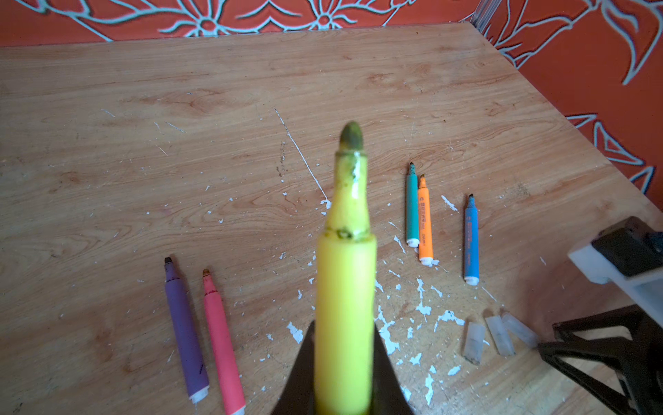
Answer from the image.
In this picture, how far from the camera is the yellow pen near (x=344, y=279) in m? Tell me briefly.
0.05 metres.
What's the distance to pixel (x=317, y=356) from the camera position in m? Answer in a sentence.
Pixel (x=317, y=356) sits about 0.06 metres away.
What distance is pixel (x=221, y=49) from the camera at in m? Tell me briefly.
Somewhere near 0.41 metres.
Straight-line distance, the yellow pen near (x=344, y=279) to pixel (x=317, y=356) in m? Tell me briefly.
Close to 0.02 metres.
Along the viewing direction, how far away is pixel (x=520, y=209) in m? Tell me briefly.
0.35 metres from the camera.
